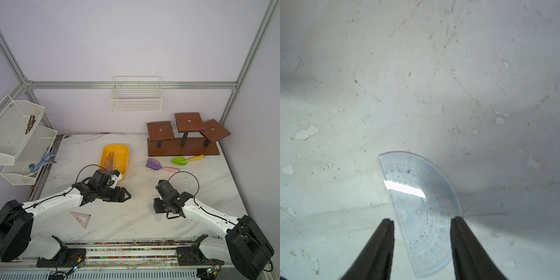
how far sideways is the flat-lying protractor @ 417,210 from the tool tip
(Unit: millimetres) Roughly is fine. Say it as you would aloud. Four millimetres to the left
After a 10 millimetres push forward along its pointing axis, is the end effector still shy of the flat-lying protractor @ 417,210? Yes
